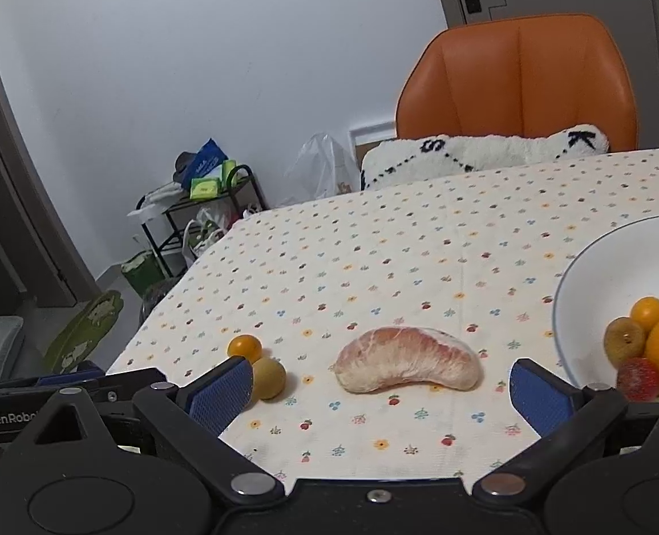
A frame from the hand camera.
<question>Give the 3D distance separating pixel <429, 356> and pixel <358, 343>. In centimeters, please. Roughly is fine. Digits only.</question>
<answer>5</answer>
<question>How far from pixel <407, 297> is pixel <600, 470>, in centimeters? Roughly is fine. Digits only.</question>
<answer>27</answer>
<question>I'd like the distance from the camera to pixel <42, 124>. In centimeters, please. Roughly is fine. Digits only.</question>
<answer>212</answer>
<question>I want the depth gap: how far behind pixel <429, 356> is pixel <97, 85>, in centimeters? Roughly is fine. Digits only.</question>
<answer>165</answer>
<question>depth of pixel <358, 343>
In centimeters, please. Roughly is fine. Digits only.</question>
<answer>27</answer>
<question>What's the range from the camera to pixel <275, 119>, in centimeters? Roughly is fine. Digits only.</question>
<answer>178</answer>
